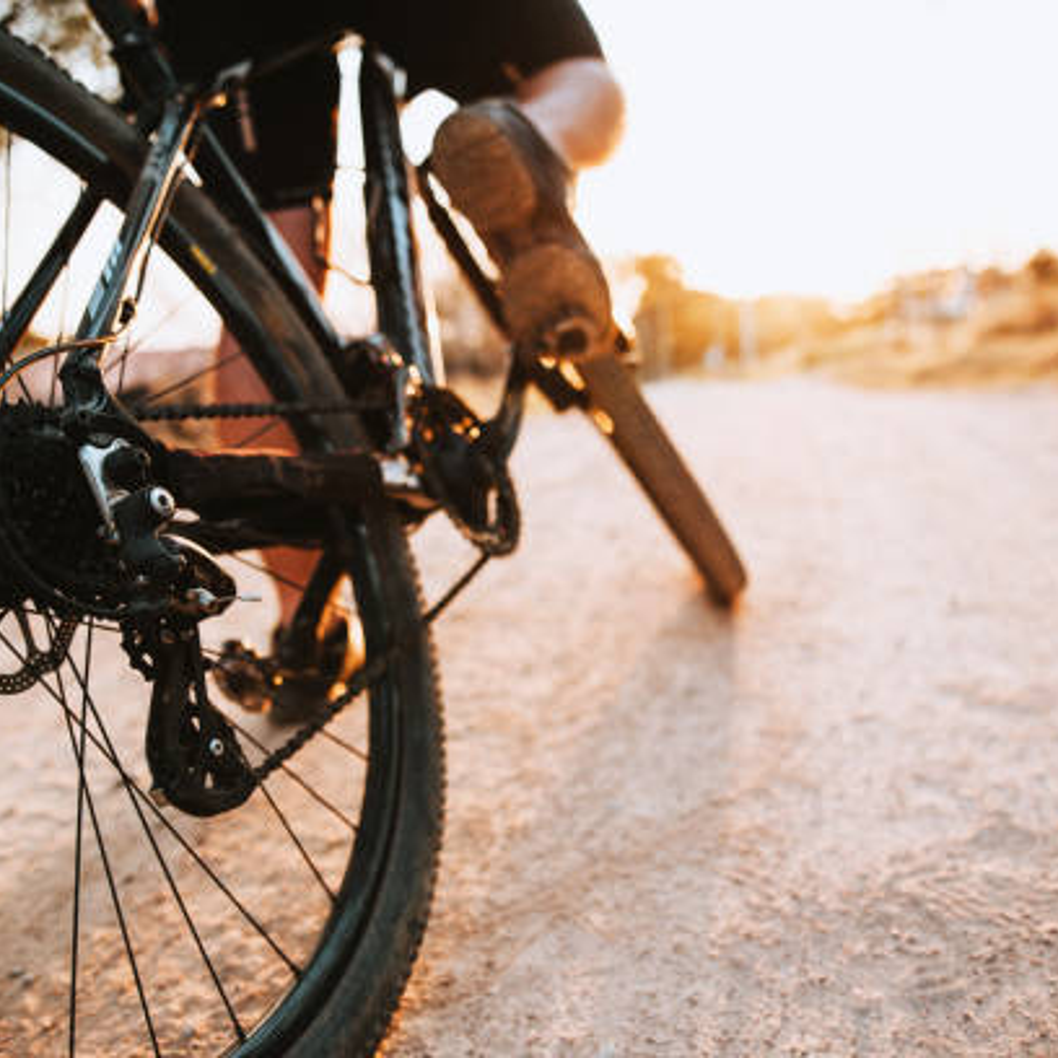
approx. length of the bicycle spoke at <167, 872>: 260 mm
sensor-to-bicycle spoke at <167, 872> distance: 560 mm
